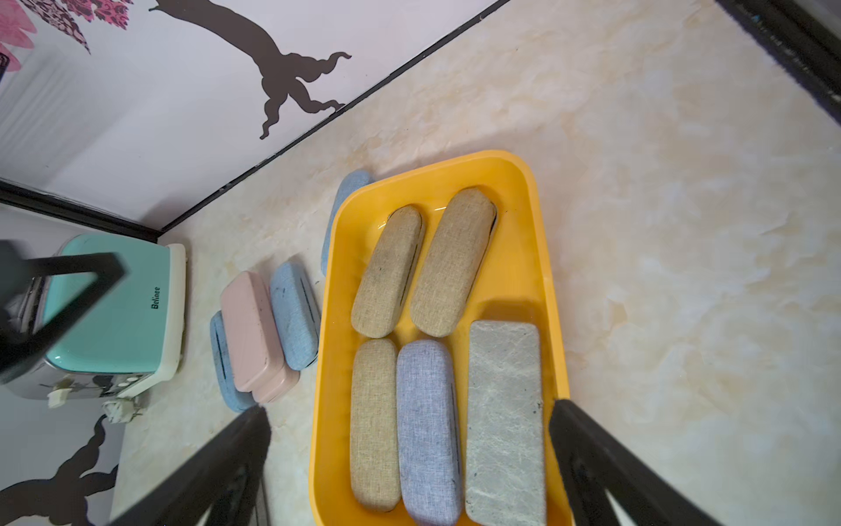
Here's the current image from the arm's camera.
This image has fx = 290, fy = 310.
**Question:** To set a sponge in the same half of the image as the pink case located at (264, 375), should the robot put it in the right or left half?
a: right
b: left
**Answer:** b

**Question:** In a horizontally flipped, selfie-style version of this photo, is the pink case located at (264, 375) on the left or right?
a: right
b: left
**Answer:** a

